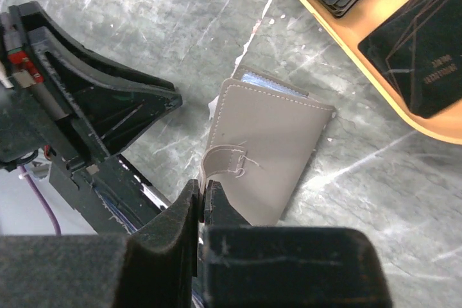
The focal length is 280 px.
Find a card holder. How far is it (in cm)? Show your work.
Pixel: (267, 147)
Endpoints: (212, 122), (302, 171)
Span in the image = √((302 − 212)² + (171 − 122)²) = 102 px
Physical span ≈ 7.5 cm
Distance = focal length × physical span / span in the image = 280 × 7.5 / 102 = 20.6 cm
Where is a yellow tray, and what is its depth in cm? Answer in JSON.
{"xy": [460, 122], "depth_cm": 15.3}
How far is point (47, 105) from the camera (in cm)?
17.0
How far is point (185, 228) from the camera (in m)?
0.086
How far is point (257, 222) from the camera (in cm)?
21.8
